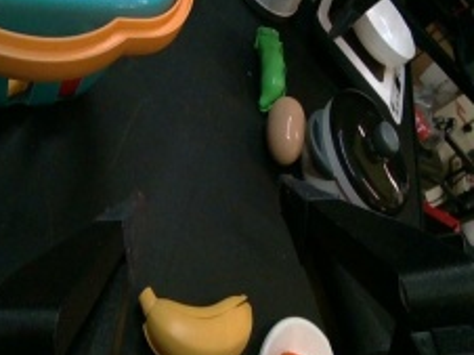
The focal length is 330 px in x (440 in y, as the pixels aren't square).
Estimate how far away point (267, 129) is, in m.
0.368
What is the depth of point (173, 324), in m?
0.233
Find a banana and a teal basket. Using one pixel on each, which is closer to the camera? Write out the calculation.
Banana: at (198, 328), depth ≈ 23.8 cm
Teal basket: at (89, 3), depth ≈ 15.2 cm
Comparison: 15.2 < 23.8
Closer: teal basket
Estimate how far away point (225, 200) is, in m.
0.328
